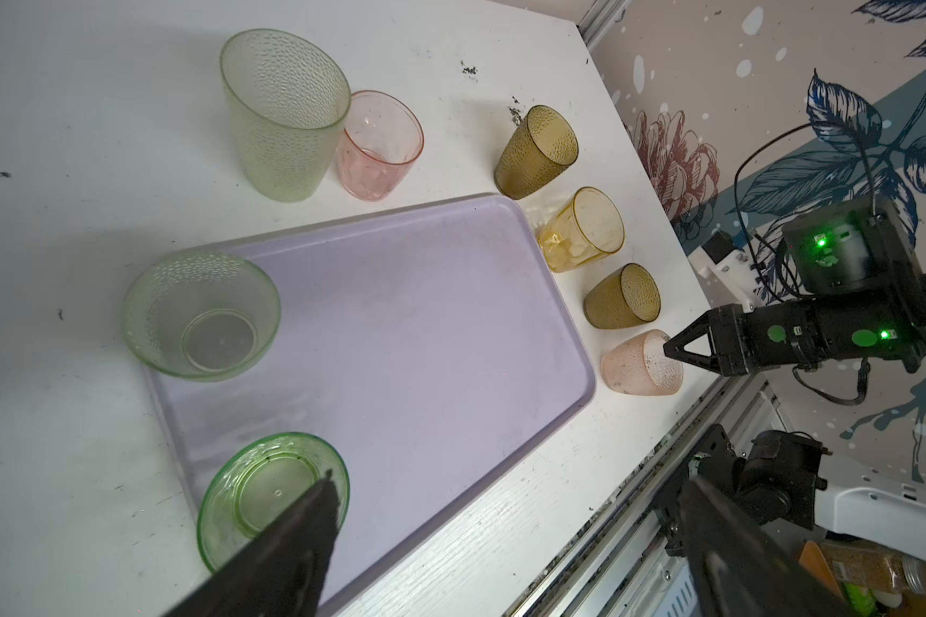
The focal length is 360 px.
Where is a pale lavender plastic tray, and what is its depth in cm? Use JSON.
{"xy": [426, 359], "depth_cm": 35.7}
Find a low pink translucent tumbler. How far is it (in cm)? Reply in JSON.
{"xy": [383, 137], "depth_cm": 37.7}
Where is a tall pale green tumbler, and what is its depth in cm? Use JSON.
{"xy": [287, 88], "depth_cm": 29.0}
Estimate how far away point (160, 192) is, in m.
0.287
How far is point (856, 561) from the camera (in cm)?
56.6
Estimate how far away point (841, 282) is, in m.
0.295
